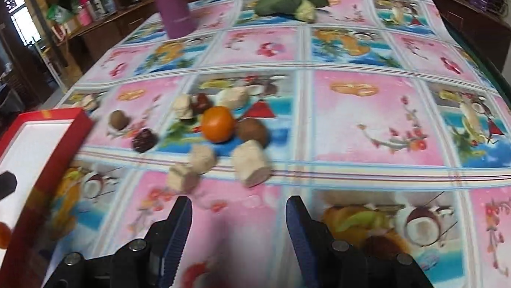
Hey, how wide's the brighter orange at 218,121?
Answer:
2.8 centimeters
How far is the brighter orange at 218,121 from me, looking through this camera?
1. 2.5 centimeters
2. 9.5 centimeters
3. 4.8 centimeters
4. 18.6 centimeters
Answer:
4
